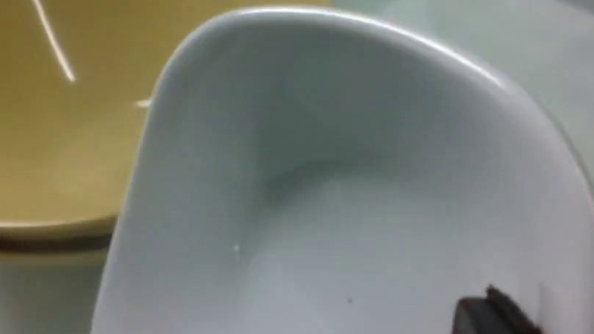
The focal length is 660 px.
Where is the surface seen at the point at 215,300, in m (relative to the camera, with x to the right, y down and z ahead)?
(-0.021, 0.035, 0.171)

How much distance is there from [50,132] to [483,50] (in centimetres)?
28.3

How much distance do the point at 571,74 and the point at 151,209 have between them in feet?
1.13

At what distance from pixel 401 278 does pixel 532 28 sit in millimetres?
373

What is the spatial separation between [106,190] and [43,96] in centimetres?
6.9

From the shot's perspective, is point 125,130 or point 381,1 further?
point 381,1

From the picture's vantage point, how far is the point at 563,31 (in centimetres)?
45.9

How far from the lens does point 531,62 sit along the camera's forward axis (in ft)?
1.45

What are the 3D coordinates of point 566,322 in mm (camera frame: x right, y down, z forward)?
(40, 23, 102)

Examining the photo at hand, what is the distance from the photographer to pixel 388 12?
0.49 metres

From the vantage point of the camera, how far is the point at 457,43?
0.46 meters

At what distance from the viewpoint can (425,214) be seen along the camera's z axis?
137 mm

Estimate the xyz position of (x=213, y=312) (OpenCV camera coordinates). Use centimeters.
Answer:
(-2.2, 3.8, 17.2)

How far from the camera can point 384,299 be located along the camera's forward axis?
0.14m

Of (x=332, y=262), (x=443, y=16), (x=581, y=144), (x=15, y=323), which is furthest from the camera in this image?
(x=443, y=16)

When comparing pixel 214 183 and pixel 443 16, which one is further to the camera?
pixel 443 16

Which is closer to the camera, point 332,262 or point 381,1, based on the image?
point 332,262

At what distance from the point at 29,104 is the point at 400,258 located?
274 mm

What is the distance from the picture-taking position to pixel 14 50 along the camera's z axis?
0.35 m

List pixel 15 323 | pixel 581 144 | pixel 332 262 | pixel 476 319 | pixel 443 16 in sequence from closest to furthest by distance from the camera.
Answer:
pixel 476 319
pixel 332 262
pixel 15 323
pixel 581 144
pixel 443 16

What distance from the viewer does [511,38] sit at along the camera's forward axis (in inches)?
18.11

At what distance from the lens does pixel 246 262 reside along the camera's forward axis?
6.62 inches

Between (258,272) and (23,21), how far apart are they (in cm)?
25.8
